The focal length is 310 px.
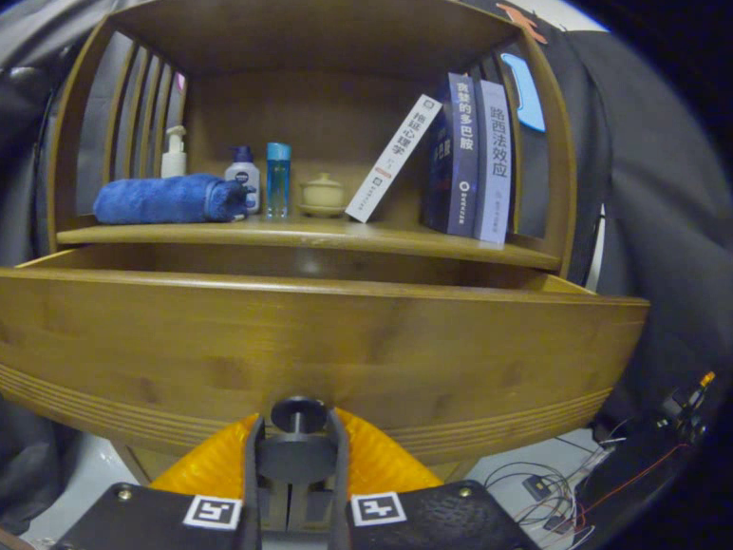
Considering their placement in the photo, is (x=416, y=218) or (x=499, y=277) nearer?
(x=499, y=277)

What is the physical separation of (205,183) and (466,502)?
35.1cm

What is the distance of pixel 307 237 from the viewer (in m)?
0.25

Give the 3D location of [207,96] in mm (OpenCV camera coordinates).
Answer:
(-288, -427, 467)

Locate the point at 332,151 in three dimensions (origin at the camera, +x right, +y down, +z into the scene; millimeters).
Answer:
(-53, -271, 550)

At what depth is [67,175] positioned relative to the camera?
19.2 centimetres

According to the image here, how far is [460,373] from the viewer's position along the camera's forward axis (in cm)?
15.2

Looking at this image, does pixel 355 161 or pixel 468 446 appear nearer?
pixel 468 446

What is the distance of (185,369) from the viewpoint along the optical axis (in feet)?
0.42

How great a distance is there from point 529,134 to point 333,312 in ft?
2.73

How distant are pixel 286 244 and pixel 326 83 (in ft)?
1.61

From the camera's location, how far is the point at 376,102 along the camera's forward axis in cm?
53.5

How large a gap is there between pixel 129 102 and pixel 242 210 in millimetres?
287

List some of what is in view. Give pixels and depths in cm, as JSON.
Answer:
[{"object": "small lidded pot", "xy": [322, 193], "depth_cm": 46.4}, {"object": "rolled blue towel", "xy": [169, 199], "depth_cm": 26.5}, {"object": "wooden countertop", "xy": [303, 235], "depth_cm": 24.7}, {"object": "dark round knob", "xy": [296, 413], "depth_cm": 13.2}, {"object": "white pump bottle", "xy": [173, 153], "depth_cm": 41.1}, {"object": "wooden cabinet drawer", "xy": [292, 349], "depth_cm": 13.5}]

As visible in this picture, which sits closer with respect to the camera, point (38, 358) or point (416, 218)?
point (38, 358)

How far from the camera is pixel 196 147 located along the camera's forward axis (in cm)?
49.5

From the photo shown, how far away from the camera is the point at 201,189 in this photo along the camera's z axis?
279 millimetres

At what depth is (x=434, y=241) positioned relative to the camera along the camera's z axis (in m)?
0.28
